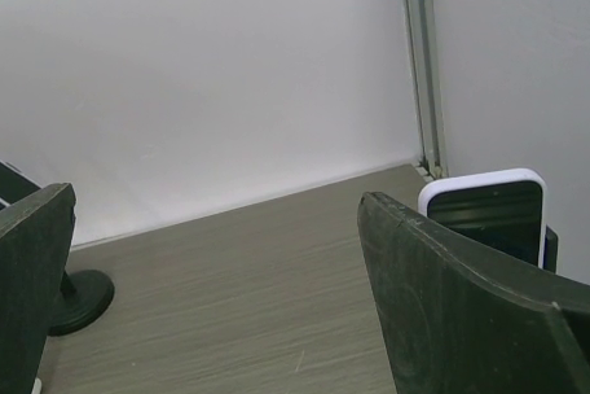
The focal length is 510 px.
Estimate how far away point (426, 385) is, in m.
0.10
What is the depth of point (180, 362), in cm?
55.4
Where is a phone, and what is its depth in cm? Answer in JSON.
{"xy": [496, 209], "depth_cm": 31.1}
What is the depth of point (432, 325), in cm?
9.6
